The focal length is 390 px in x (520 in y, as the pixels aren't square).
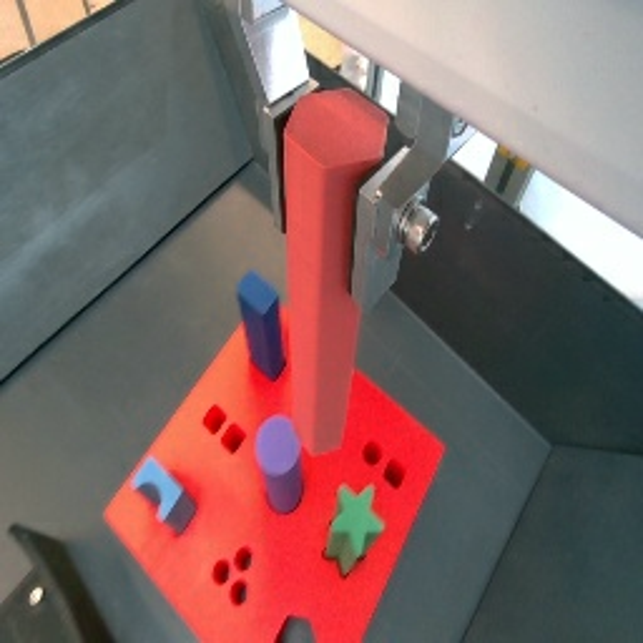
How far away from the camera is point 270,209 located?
56.0 centimetres

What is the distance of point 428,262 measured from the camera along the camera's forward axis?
1.481ft

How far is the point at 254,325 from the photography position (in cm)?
34.3

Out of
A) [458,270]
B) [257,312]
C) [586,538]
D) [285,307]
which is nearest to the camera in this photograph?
[257,312]

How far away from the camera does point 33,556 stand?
0.327 metres

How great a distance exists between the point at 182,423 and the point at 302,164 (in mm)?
315

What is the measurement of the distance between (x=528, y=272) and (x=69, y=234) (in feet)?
1.684

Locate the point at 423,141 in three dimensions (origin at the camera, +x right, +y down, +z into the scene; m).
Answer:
(0.030, -0.037, 0.108)

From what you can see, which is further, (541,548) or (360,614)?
(541,548)

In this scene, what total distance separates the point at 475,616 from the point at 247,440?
0.809 feet

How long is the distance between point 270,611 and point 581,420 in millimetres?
331

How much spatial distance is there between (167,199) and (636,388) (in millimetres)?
543

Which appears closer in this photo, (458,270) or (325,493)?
(325,493)

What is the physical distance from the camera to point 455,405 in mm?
449

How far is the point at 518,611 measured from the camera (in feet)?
1.123

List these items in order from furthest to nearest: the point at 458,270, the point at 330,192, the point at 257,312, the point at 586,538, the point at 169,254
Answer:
1. the point at 169,254
2. the point at 458,270
3. the point at 586,538
4. the point at 257,312
5. the point at 330,192

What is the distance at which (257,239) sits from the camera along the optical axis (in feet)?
1.762

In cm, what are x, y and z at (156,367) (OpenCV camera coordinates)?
(-18.6, 4.1, 46.2)

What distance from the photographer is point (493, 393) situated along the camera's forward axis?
0.456m

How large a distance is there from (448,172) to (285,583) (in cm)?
32.4

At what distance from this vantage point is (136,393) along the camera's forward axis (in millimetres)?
449

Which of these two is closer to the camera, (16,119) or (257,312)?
(257,312)

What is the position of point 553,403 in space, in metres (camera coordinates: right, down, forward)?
(0.250, 0.064, 0.406)
